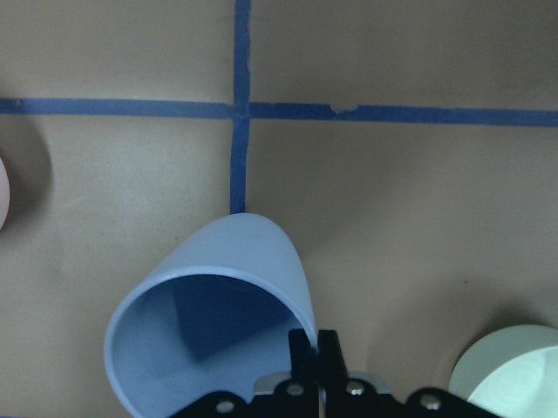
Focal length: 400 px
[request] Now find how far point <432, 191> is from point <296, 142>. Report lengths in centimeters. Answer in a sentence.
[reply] Going straight from point <296, 142> to point <432, 191> covers 9.1 centimetres.
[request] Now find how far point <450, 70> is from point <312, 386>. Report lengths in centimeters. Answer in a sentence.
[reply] Going straight from point <312, 386> to point <450, 70> covers 20.1 centimetres.
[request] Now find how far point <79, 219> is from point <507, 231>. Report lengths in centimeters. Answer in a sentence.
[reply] Going straight from point <507, 231> to point <79, 219> covers 27.8 centimetres.
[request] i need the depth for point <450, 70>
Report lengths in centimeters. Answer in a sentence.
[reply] From the viewpoint of this photo, point <450, 70> is 23.7 centimetres away.
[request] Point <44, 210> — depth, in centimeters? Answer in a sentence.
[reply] Along the camera's viewing axis, point <44, 210> is 26.5 centimetres out.
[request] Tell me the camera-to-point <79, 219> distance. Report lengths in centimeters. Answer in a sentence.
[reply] From the viewpoint of this photo, point <79, 219> is 26.6 centimetres away.
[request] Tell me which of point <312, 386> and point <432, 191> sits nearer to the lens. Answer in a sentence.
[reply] Of point <312, 386> and point <432, 191>, the one in front from the camera's view is point <312, 386>.
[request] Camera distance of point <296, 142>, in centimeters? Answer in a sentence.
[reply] The estimated depth of point <296, 142> from the camera is 25.0 centimetres.
